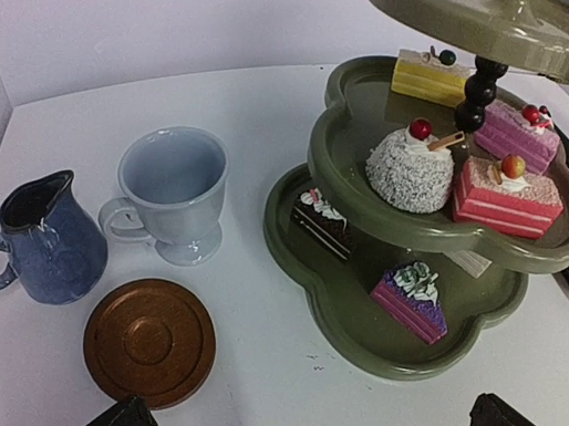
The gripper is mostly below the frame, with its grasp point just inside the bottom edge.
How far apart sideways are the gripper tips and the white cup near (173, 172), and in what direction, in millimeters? Left by 122 mm.
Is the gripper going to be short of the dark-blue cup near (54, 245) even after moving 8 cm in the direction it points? Yep.
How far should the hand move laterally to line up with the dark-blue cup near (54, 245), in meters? Left by 0.204 m.
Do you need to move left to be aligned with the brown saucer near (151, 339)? Yep.
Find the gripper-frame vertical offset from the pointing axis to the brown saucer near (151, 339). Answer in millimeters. Down by 110 mm.
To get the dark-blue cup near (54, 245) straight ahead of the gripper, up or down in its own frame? Down.
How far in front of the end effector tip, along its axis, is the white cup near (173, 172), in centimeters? 23.6 cm.
